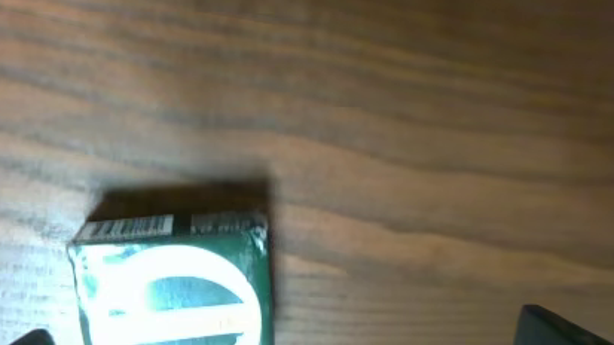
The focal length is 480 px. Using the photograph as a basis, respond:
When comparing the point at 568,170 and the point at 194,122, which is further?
the point at 568,170

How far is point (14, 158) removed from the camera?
0.515 ft

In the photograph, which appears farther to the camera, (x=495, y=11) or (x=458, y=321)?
(x=458, y=321)

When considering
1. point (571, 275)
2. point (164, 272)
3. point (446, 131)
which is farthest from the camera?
point (571, 275)

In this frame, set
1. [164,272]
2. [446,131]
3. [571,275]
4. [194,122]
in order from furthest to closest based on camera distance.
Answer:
[571,275] > [446,131] > [194,122] > [164,272]

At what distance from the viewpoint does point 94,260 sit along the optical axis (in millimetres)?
142

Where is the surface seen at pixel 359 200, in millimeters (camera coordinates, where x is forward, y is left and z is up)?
(186, -19, -11)

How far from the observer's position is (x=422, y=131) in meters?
0.186

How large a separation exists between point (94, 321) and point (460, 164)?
143mm

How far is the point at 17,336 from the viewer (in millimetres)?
170

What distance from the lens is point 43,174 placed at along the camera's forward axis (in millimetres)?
160

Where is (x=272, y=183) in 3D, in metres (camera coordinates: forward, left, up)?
(0.178, 0.013, -0.004)

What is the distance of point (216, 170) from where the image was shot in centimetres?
17.2

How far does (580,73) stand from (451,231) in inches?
3.08

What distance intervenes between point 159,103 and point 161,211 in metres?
0.039

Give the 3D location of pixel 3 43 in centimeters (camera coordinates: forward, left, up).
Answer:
(14.9, 9.8, 4.2)

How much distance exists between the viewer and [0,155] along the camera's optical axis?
0.512 ft

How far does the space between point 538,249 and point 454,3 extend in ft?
0.350

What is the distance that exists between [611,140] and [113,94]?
19.4 centimetres

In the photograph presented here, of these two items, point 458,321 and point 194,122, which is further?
point 458,321

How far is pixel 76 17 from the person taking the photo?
0.152 metres

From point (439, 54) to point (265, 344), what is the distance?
0.120 meters

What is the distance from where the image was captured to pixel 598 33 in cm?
19.3
